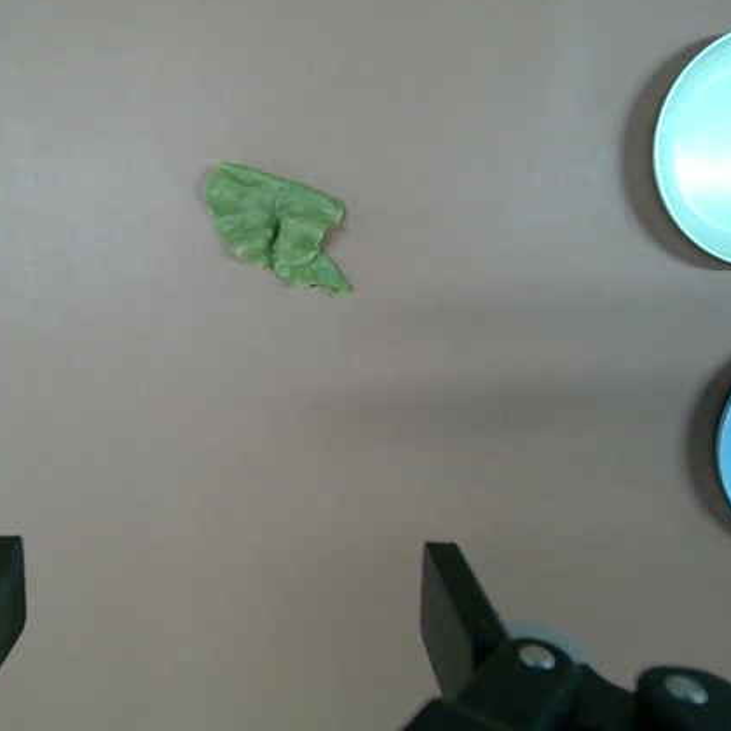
<question>What forward distance along the gripper's pointing direction separates the fingertips from the wrinkly green lettuce leaf? (in mm) Use a full sentence.</question>
<answer>The axial distance from the jaws to the wrinkly green lettuce leaf is 418 mm.</answer>
<question>Lateral offset direction of the wrinkly green lettuce leaf relative to the TCP: left or right? Use a full sentence.</question>
<answer>Compared with the jaws, the wrinkly green lettuce leaf is off to the right.</answer>
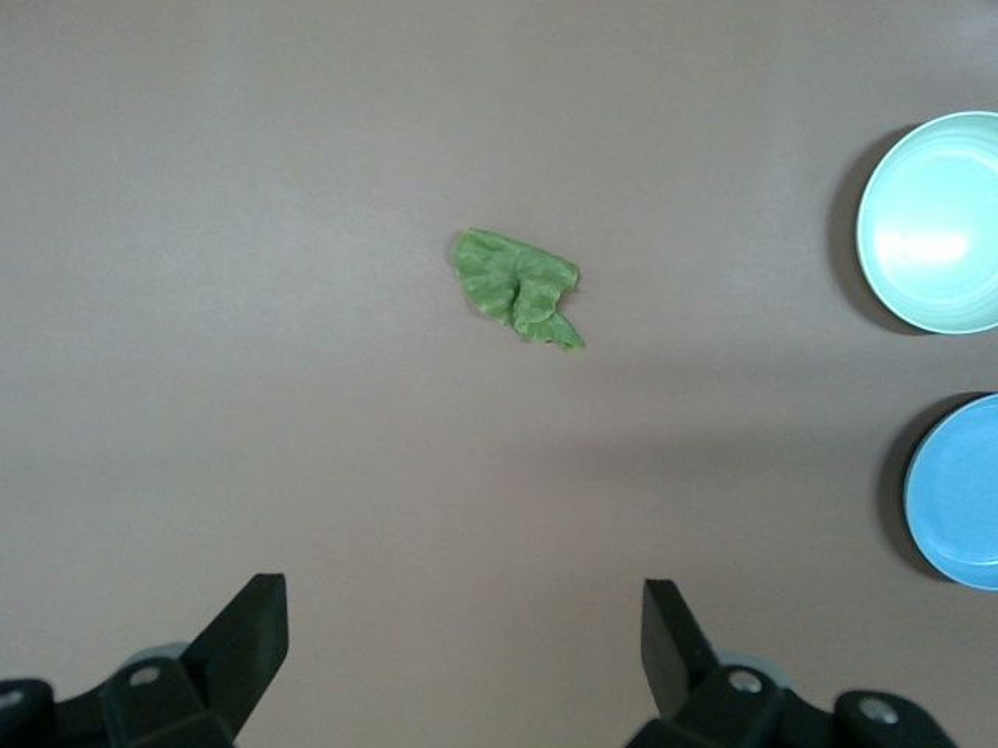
<question>What forward distance along the gripper's pointing direction separates the fingertips from the wrinkly green lettuce leaf? (in mm) Use a full sentence.</question>
<answer>The axial distance from the jaws to the wrinkly green lettuce leaf is 413 mm.</answer>
<question>Lateral offset direction of the wrinkly green lettuce leaf relative to the TCP: left or right? Use a full sentence.</question>
<answer>Compared with the jaws, the wrinkly green lettuce leaf is off to the right.</answer>
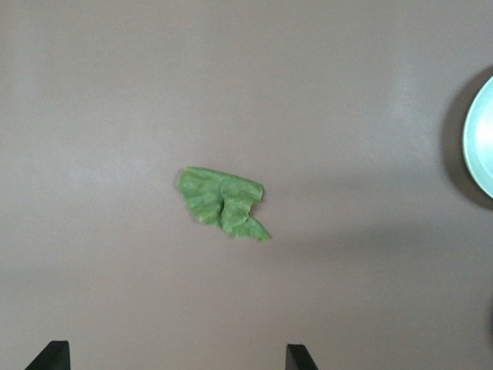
<question>What forward distance along the gripper's pointing direction separates the fingertips from the wrinkly green lettuce leaf? (in mm) Use a full sentence.</question>
<answer>The axial distance from the jaws to the wrinkly green lettuce leaf is 354 mm.</answer>
<question>Lateral offset direction of the wrinkly green lettuce leaf relative to the TCP: left or right? Use a full sentence.</question>
<answer>Compared with the jaws, the wrinkly green lettuce leaf is off to the right.</answer>
